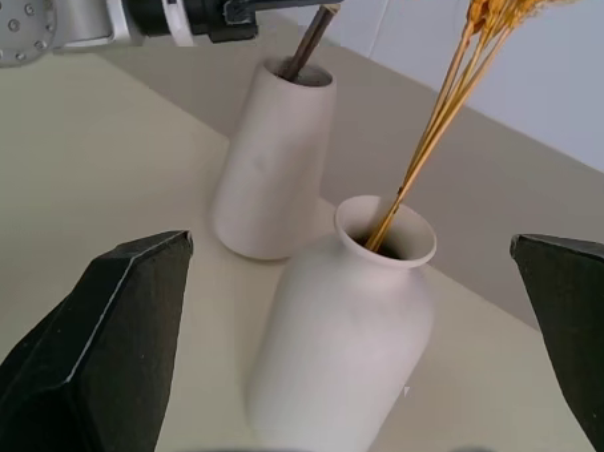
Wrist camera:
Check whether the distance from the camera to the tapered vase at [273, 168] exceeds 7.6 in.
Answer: yes
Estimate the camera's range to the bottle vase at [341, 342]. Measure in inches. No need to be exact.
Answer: approximately 9 in
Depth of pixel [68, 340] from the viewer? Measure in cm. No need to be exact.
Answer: approximately 6 cm
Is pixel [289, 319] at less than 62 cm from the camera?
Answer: yes
